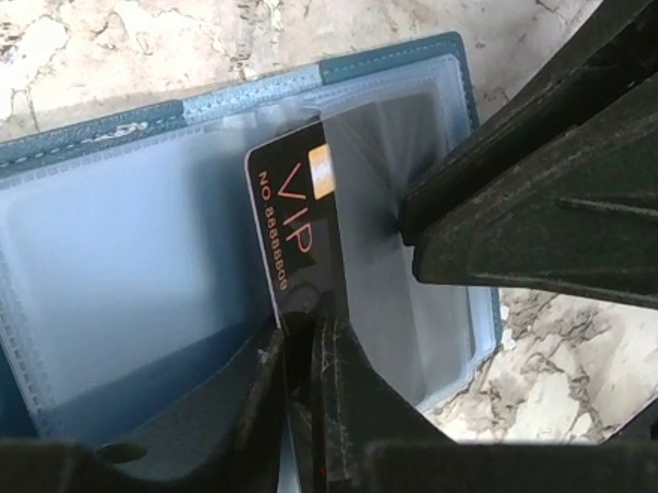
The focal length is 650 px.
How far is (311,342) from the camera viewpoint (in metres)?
0.122

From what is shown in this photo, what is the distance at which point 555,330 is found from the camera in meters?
0.257

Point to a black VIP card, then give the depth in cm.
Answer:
(291,218), 13.6 cm

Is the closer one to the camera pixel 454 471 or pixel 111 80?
pixel 454 471

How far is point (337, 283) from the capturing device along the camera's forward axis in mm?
153

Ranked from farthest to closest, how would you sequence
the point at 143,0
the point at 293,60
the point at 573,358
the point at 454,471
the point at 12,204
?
the point at 573,358 > the point at 293,60 > the point at 143,0 > the point at 12,204 > the point at 454,471

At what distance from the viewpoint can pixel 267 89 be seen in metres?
0.145

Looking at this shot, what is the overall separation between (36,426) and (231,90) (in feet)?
0.250

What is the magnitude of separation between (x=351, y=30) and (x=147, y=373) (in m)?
0.099

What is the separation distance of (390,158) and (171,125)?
6.2 centimetres

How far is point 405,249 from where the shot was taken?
6.88 inches

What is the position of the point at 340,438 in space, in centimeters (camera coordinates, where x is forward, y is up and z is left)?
(7.9, -2.3, -0.1)

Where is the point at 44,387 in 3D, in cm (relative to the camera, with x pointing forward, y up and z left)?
(11.0, -2.4, 4.8)

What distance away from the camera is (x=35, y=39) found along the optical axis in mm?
115

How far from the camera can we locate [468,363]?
0.201 meters

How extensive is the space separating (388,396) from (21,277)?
0.063 meters

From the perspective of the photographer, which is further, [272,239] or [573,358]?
[573,358]

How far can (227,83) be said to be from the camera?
14.3 centimetres
